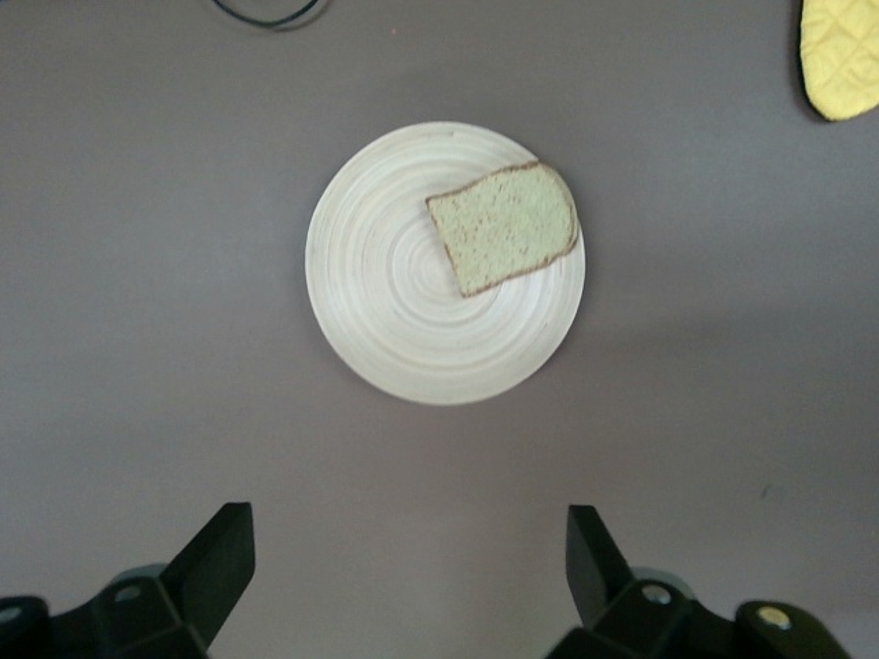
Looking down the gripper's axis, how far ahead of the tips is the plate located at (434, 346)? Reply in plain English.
Measured along the approach axis, the fingertips are short of the plate located at (434, 346) by 44.9 centimeters.
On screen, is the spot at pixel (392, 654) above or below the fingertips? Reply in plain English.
The spot at pixel (392, 654) appears below the fingertips in the photo.
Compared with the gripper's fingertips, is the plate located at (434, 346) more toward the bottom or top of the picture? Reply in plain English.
The plate located at (434, 346) is closer to the top edge than the gripper's fingertips.
